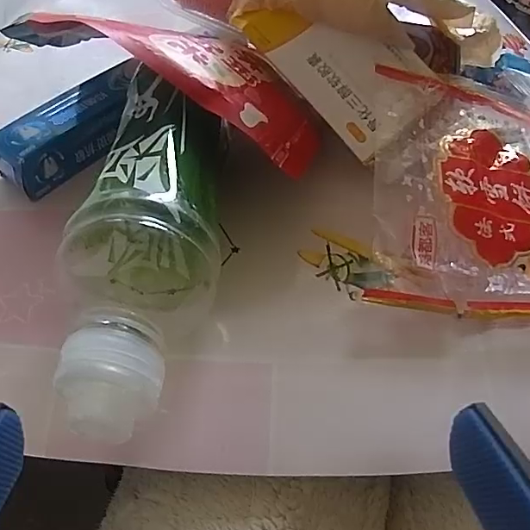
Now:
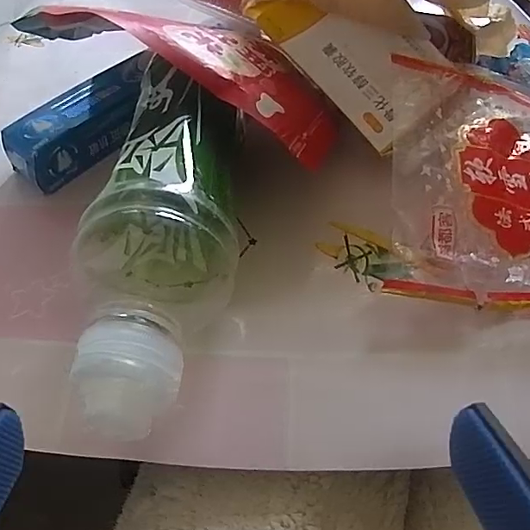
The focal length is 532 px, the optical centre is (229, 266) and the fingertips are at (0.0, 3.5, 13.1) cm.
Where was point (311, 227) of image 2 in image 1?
[293, 236]
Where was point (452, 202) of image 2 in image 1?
[433, 212]
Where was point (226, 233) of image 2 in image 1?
[208, 242]
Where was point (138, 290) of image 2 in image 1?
[122, 297]
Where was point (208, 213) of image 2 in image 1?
[190, 222]
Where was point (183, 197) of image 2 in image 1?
[167, 206]
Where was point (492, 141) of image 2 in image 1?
[474, 152]
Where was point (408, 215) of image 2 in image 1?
[389, 224]
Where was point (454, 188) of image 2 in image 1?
[435, 198]
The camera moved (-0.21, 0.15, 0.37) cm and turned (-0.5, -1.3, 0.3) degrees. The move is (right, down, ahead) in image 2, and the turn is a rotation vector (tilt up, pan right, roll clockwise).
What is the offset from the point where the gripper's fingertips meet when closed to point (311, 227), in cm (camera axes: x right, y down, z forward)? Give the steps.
Match in image 1: (293, 236)
Lens distortion: small
Without the rotation = (293, 236) rotated by (0.5, 1.3, -0.3) degrees = (305, 231)
Parallax in x = 305 - 311 = -6 px, too small to triangulate
Depth ≈ 28.4 cm
Right of the camera = (x - centre x) × depth / focal length = (311 - 229) × 28.4 / 532 = 4.4 cm
Down from the camera = (y - centre y) × depth / focal length = (227 - 266) × 28.4 / 532 = -2.1 cm
From the fingertips = (right, down, depth) - fingertips = (4.4, -2.1, 28.4) - (0.0, 3.5, 13.1) = (4.4, -5.6, 15.3) cm
Would the fingertips close on that exact spot? no
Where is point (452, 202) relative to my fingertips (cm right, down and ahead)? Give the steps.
Match in image 1: (433, 212)
Lens distortion: too large to triangulate
Depth ≈ 23.8 cm
Right of the camera ≈ 10.7 cm
Down from the camera ≈ -3.0 cm
From the fingertips = (right, down, depth) - fingertips = (10.7, -3.0, 23.8) - (0.0, 3.5, 13.1) = (10.7, -6.5, 10.7) cm
Would the fingertips close on that exact spot? no
